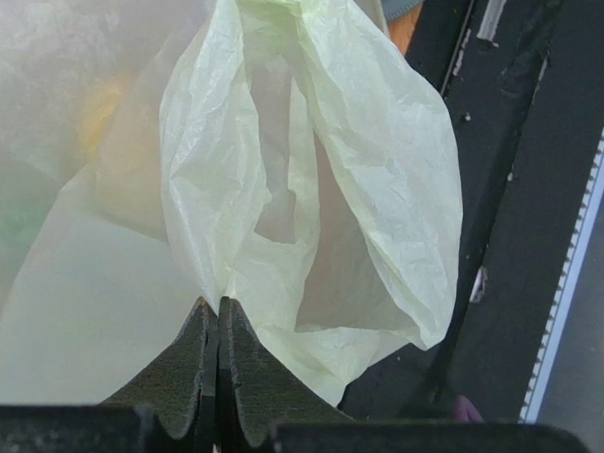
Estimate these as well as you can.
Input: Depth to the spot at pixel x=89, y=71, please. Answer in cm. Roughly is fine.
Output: The spot at pixel x=89, y=71 sits about 32 centimeters away.
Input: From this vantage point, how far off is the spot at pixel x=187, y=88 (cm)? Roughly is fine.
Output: 13 centimeters or so.
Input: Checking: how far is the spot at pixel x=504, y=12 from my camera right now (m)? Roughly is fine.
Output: The spot at pixel x=504, y=12 sits about 0.45 meters away.
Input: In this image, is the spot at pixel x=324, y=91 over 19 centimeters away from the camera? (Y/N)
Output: N
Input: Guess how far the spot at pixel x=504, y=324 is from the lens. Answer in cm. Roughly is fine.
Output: 40 centimeters, roughly.
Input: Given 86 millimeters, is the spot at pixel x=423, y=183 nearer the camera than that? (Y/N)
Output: N
